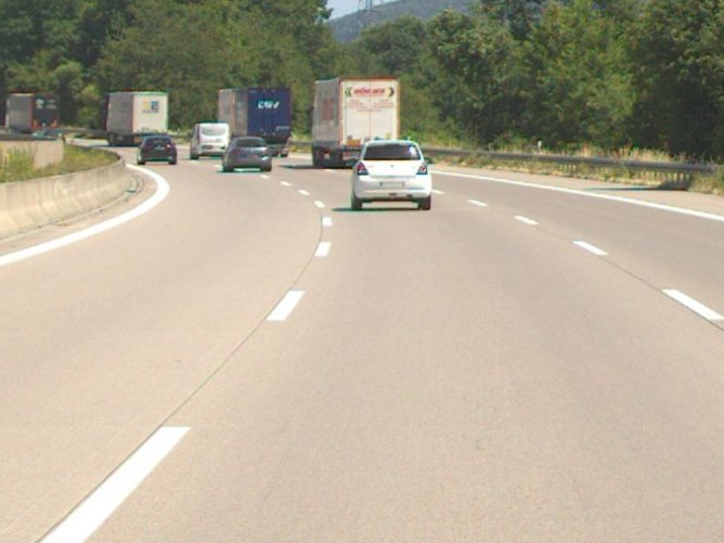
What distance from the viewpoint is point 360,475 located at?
1694 cm

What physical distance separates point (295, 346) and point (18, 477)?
418 inches

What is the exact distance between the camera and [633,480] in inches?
654

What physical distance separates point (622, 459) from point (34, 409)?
4.54 metres

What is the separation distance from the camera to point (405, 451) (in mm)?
18162

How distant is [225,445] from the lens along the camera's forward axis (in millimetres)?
18362

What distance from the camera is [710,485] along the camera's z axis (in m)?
16.3

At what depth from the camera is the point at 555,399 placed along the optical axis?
857 inches

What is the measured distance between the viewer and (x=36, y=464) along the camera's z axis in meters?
17.5

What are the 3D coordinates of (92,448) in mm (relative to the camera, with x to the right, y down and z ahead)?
(-1316, 858, 18319)

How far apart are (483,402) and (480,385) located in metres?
1.66

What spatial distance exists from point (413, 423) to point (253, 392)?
2.55m

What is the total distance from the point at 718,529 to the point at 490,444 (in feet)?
13.4

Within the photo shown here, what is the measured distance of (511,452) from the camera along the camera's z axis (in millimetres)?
18020

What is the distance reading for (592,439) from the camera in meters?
18.8

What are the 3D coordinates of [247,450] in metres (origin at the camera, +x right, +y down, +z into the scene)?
(-0.56, 0.87, 18.16)

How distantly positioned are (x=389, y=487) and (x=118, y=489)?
1.17m

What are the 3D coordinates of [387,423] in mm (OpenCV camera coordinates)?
(138, 806, 19895)
